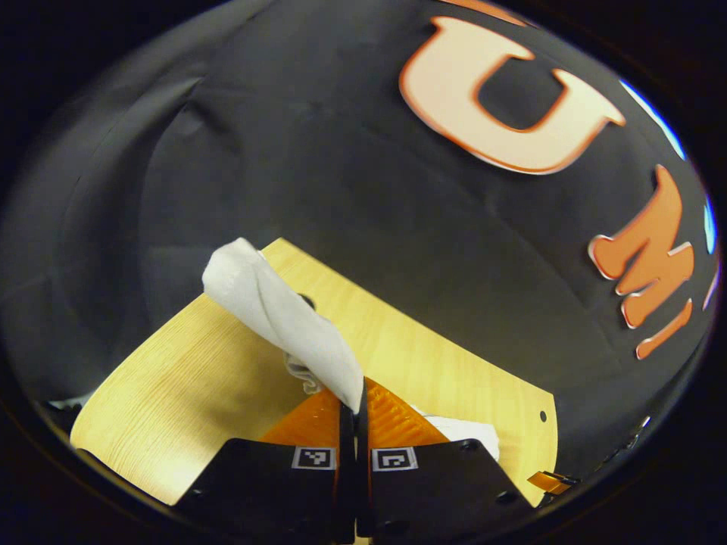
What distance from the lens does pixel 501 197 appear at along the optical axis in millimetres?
334

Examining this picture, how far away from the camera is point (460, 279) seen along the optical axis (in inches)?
18.55

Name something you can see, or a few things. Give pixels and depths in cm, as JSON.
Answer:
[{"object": "light wooden tabletop", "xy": [188, 393], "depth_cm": 22.1}]

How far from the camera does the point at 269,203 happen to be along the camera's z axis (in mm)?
488

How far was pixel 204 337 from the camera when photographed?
0.307 meters

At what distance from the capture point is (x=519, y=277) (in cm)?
41.3

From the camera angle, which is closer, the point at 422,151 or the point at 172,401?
the point at 172,401

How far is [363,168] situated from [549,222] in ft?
1.135

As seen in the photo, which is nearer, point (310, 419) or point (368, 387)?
point (310, 419)

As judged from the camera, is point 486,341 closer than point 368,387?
No

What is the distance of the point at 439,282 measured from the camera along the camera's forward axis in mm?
497

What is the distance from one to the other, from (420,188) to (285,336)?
0.364 m

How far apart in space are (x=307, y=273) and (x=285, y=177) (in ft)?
0.841

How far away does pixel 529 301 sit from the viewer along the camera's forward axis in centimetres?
43.7

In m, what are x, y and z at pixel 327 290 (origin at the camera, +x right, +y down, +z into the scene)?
(-0.083, 0.046, 0.550)

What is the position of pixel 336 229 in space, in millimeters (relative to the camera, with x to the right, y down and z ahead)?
(-57, -103, 504)

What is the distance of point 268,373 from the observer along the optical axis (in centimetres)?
31.4

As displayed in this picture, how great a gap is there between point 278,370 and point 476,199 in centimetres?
44.3
